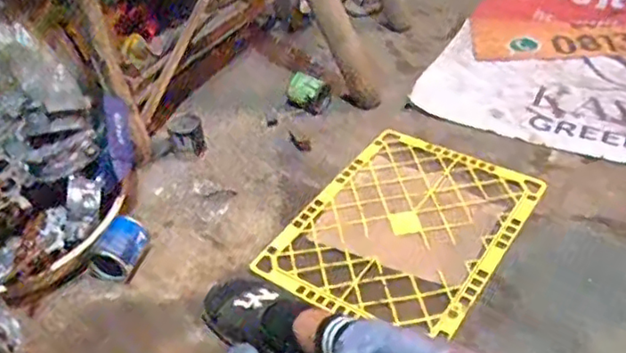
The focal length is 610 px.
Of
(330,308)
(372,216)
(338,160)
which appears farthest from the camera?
(338,160)

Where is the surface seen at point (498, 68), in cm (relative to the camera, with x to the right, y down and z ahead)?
(40.8, -23.8, 134.2)

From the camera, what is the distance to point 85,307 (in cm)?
93.8

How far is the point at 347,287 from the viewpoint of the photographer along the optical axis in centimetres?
91.8

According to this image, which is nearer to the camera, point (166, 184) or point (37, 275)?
point (37, 275)

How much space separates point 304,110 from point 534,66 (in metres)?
0.521

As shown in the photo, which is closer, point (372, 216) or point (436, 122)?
point (372, 216)

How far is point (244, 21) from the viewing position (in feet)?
4.279

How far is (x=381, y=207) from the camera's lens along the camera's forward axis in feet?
3.402

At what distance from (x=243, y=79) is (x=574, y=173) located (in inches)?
26.70

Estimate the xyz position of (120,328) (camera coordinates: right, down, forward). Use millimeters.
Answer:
(-288, 228, 916)

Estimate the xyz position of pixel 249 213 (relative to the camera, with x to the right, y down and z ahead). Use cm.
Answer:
(-11.0, 6.4, 106.5)

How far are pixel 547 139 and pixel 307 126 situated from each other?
460 mm

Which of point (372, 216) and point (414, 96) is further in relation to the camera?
point (414, 96)

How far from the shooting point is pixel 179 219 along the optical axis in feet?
3.494

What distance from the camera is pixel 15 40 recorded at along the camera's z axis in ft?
3.474

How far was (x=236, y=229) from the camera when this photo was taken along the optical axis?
103.6 centimetres

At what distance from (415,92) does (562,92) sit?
0.300 metres

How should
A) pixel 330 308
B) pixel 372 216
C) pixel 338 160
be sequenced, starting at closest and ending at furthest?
pixel 330 308 → pixel 372 216 → pixel 338 160

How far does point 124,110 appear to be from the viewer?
109.2 cm

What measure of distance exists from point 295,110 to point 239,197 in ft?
0.814

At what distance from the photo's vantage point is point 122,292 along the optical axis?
945 millimetres

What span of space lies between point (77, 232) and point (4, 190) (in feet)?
0.455
